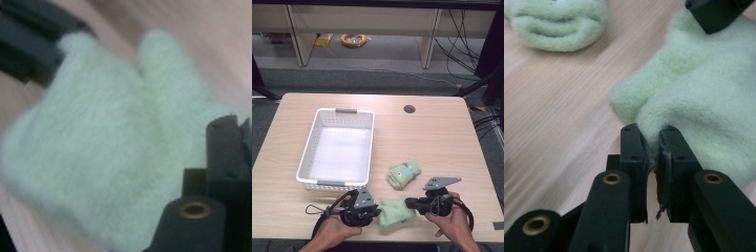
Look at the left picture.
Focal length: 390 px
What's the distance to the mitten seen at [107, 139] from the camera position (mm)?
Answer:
~111 mm.
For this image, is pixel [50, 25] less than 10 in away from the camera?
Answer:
Yes.
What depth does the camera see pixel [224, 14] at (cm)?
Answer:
~19.0 cm.
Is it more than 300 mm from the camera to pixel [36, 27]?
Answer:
No.
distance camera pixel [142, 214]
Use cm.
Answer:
~9.9 cm.
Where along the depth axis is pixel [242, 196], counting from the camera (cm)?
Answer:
~7.3 cm.
